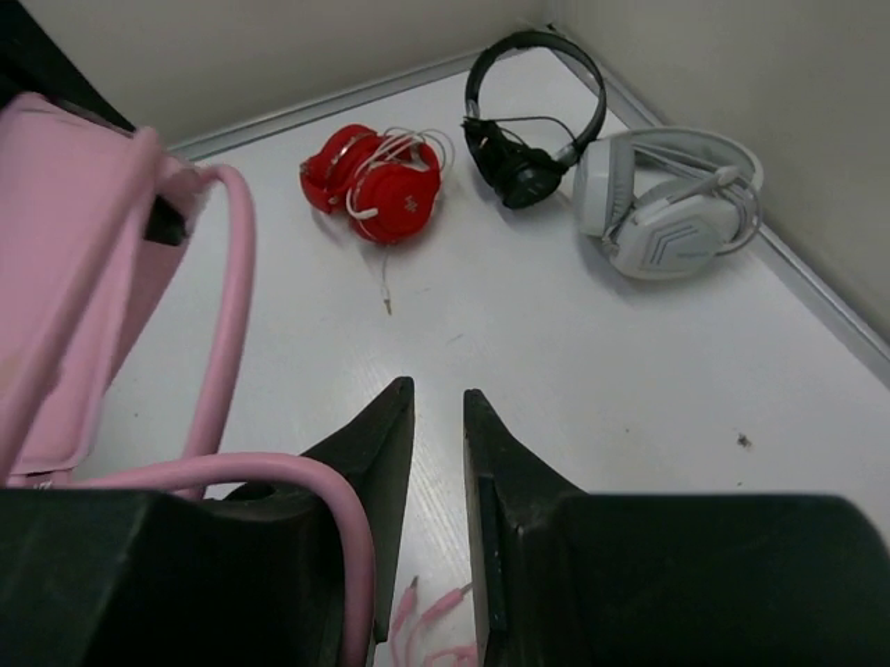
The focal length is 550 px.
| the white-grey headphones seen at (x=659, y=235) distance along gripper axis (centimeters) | 29 |
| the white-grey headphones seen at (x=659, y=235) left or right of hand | right |
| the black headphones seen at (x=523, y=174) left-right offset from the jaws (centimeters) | right: 7 |
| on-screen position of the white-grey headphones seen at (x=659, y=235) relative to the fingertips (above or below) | above |
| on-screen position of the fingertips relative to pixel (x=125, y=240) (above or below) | below |
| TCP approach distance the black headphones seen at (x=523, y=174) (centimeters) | 39 |
